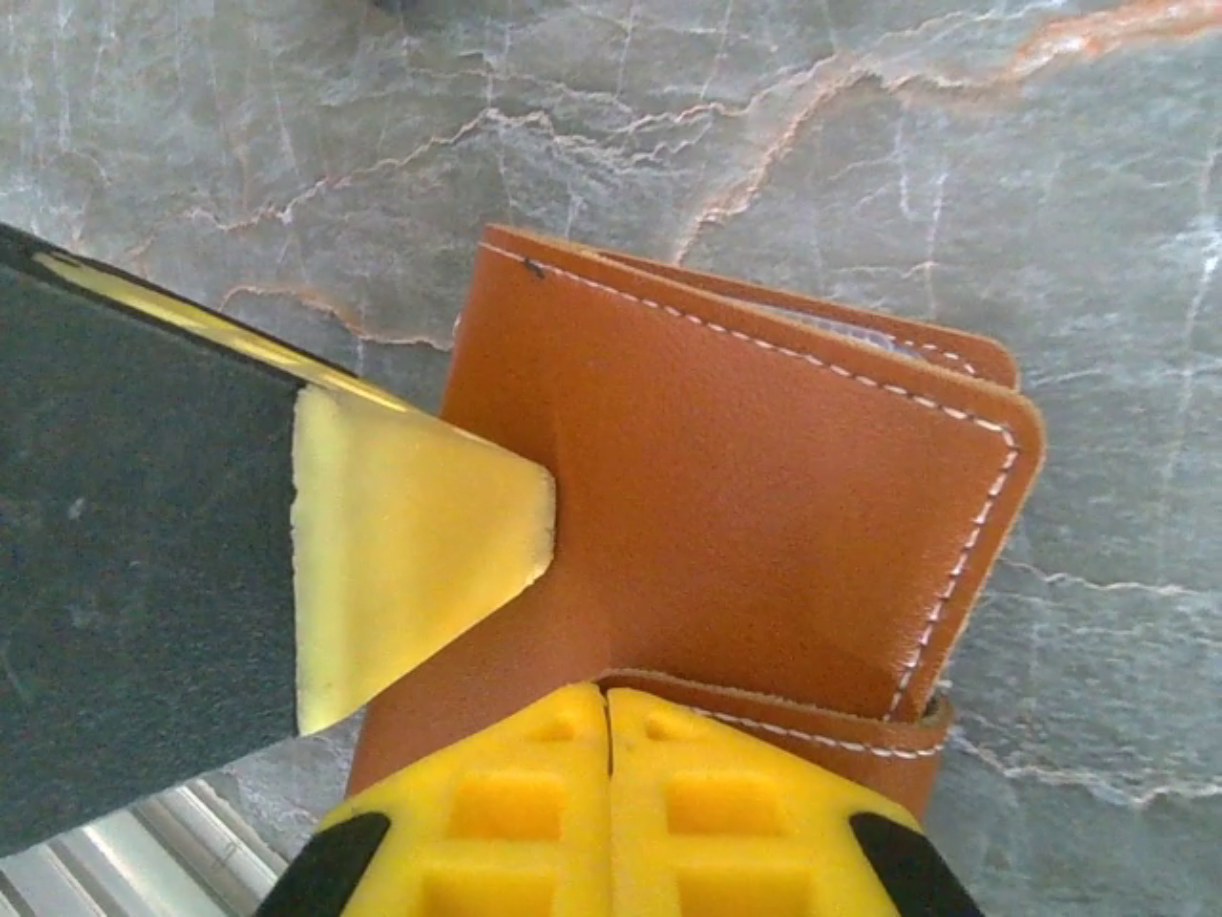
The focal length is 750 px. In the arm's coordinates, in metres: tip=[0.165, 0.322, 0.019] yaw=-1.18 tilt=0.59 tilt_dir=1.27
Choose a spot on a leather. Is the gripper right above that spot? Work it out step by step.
Leather: at (791, 495)
Where the gripper would land: (650, 707)
Gap right in the picture ≈ 0.022 m
Gap up in the picture ≈ 0.032 m
Picture right, in the arm's axes = (cos(yaw), sin(yaw)) = (cos(-1.18), sin(-1.18)) = (0.381, -0.925)
Picture up, in the arm's axes = (-sin(yaw), cos(yaw)) = (0.925, 0.381)
Move = gap right × picture right + gap up × picture up = 0.022 × (0.381, -0.925) + 0.032 × (0.925, 0.381) = (0.038, -0.008) m
New position = tip + move = (0.165, 0.322) + (0.038, -0.008) = (0.203, 0.314) m
Distance to move = √(0.038² + (-0.008)²) = 0.039 m
Lined up (within 0.02 m)? 0.039 ≥ 0.02, so no
